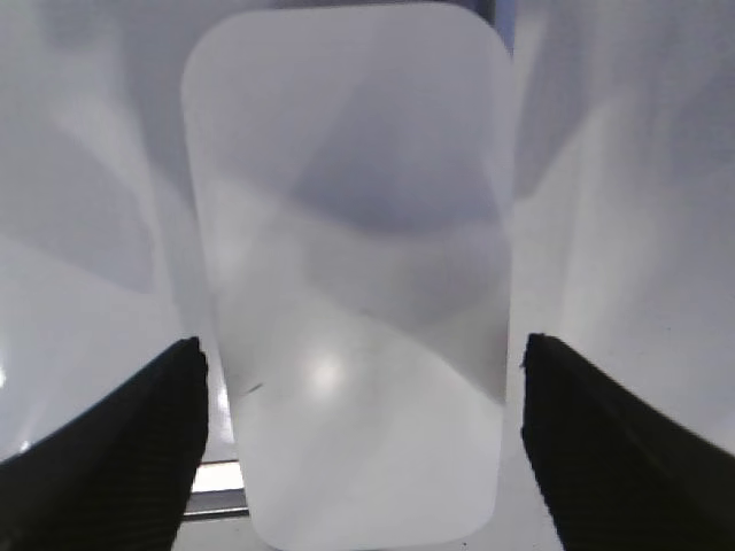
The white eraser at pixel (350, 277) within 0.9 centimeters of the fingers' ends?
No.
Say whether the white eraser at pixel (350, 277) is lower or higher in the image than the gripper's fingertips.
Higher.
